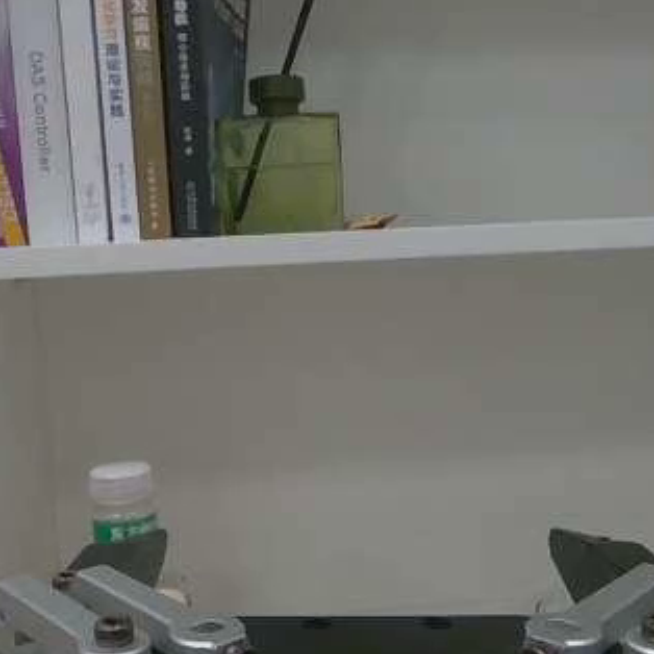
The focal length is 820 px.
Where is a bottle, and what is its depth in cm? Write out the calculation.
Location: (117, 486)
Edge pixels: (92, 504), (154, 499)
Size in the image = sqrt((154 - 92)**2 + (504 - 499)**2) = 62 px
True size ~ 3.9 cm
Distance from the camera = focal length * true size / size in the image = 820 * 3.9 / 62 = 51.6 cm
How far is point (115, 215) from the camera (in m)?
0.529
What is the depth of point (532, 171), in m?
0.742
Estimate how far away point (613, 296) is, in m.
0.763
